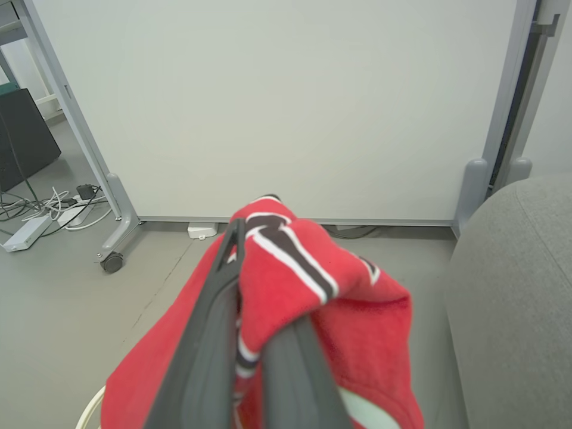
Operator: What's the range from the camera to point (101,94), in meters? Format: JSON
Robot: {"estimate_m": 0.685}
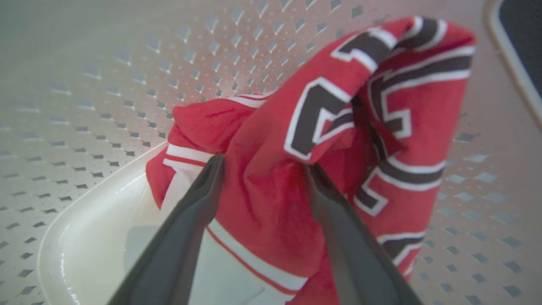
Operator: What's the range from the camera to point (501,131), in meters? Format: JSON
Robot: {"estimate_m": 0.089}
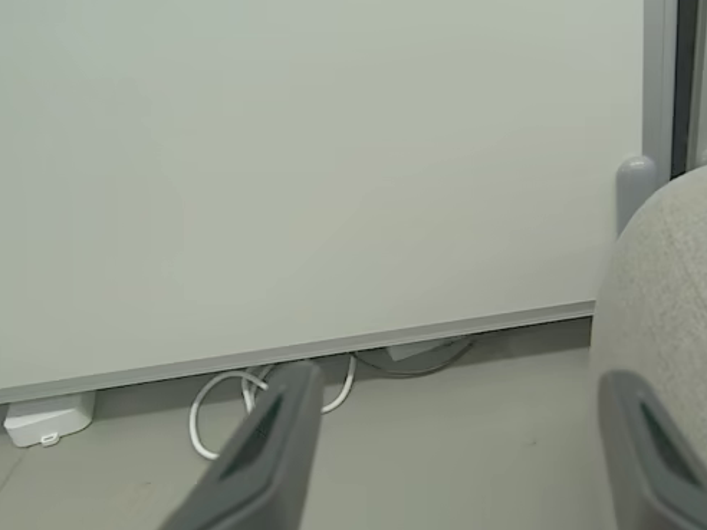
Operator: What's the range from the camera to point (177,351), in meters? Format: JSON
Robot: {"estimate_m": 0.830}
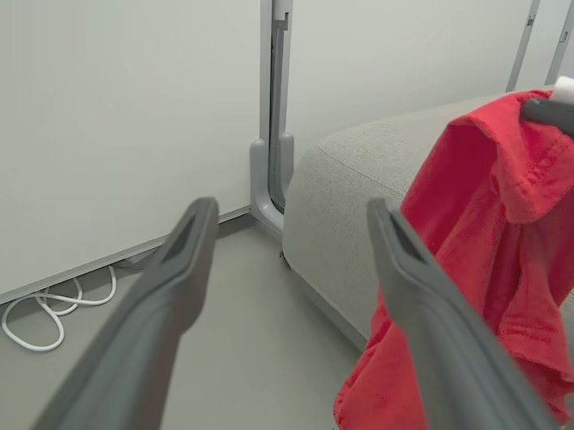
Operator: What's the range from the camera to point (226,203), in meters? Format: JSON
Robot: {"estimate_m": 0.895}
